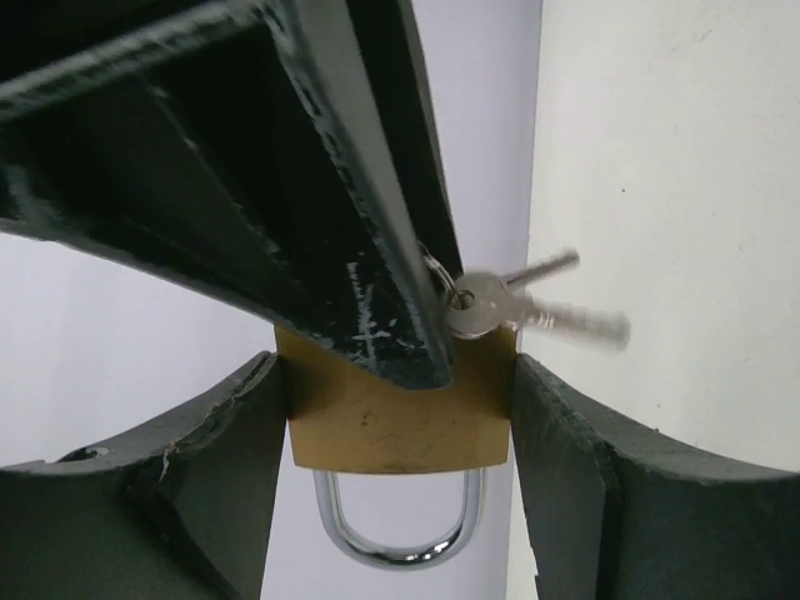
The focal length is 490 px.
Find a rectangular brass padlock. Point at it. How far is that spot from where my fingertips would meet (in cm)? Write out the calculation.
Where the fingertips would meet: at (400, 364), depth ~ 14.9 cm
Rectangular brass padlock: at (354, 424), depth ~ 13.8 cm
Forward = object depth - fingertip depth = 13.8 - 14.9 = -1.1 cm
Right of the fingertips ~ -1.3 cm
Down from the fingertips ~ 1.6 cm
Distance = sqrt(forward**2 + right**2 + down**2) = sqrt((-1.1)**2 + (-1.3)**2 + 1.6**2) = 2.3 cm
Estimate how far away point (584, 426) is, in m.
0.089
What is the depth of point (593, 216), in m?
0.516
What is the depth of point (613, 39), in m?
0.511
